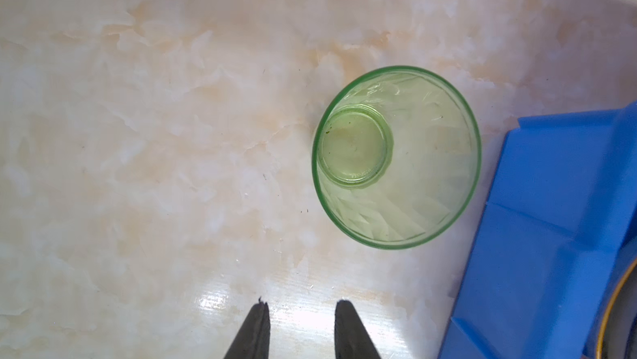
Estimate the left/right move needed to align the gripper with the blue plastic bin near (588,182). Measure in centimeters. 16 cm to the right
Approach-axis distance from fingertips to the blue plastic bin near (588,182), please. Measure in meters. 0.07 m
